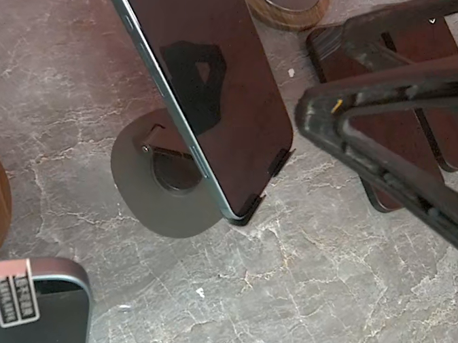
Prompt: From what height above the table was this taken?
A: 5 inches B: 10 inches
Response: B

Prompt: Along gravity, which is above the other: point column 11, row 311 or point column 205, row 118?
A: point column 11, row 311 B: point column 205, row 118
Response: A

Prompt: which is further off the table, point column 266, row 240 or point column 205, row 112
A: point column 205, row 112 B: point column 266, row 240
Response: A

